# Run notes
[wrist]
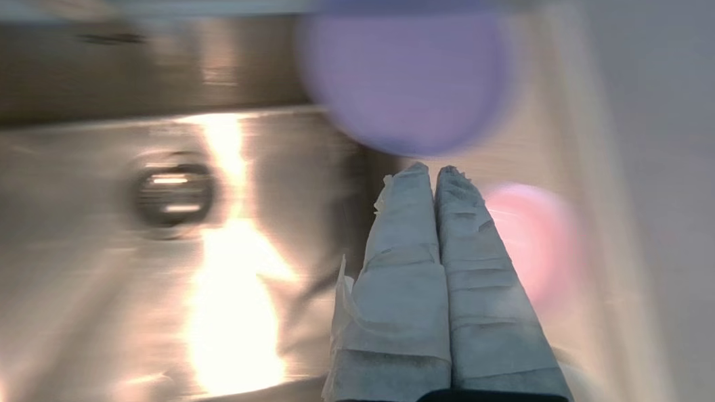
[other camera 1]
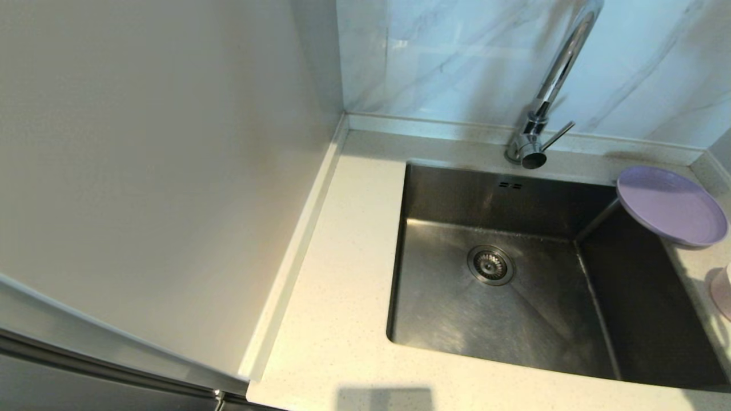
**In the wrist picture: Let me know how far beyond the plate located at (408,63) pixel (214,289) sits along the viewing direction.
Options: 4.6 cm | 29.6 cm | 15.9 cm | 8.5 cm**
15.9 cm

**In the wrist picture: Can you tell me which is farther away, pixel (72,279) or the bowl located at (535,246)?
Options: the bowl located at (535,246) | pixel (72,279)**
pixel (72,279)

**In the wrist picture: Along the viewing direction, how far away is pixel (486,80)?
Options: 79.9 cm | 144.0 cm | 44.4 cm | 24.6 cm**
44.4 cm

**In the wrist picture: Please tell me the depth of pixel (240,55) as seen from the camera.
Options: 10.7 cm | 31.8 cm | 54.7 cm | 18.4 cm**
54.7 cm

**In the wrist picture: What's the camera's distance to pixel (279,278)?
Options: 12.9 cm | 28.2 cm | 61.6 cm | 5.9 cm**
61.6 cm

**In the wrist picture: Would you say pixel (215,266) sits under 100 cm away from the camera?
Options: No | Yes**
Yes

